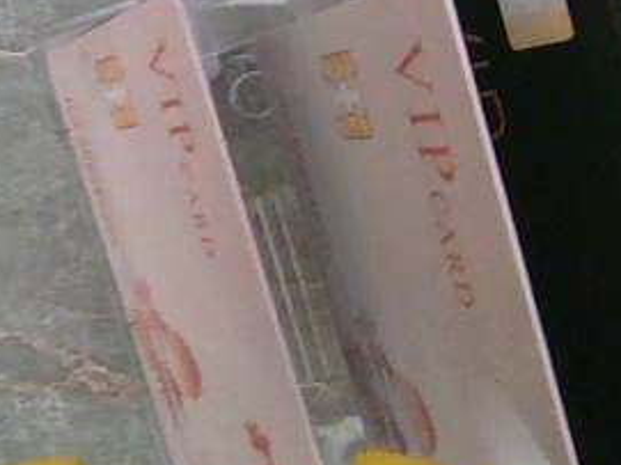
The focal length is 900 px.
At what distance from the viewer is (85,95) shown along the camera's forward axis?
0.15 meters

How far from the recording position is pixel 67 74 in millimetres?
151

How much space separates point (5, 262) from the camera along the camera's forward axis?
6.41 inches

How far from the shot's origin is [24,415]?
0.17 meters

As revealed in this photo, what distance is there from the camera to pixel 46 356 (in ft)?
0.55

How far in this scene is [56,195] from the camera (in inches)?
6.36

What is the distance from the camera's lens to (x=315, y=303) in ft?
0.53

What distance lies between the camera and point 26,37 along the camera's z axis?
0.511 ft
